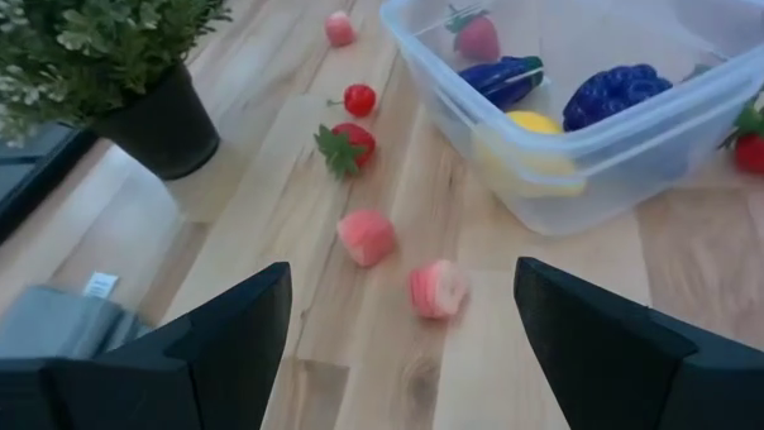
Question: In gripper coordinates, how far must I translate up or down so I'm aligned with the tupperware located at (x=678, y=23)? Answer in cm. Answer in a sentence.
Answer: The up/down offset of the tupperware located at (x=678, y=23) from the tool axis, in the tool frame, is 7.2cm up.

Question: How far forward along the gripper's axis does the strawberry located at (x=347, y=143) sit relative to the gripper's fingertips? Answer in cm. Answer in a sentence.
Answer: Moving straight along its axis, the tool tip reaches the level of the strawberry located at (x=347, y=143) after 17.2cm.

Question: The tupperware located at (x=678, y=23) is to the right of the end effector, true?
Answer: Yes

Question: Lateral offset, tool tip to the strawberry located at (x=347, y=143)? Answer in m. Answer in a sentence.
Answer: The TCP must translate sideways to align with the strawberry located at (x=347, y=143), by 0.021m left.

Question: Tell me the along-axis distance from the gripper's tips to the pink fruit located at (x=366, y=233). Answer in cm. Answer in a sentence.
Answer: Looking down the gripper's axis, the fingertips are behind the pink fruit located at (x=366, y=233) by 11.0cm.

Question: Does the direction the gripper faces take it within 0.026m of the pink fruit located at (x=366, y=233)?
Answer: No

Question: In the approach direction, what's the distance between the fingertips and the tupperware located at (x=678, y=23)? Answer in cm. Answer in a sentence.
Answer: The gripper's remaining advance to be level with the tupperware located at (x=678, y=23) is 11.6cm.

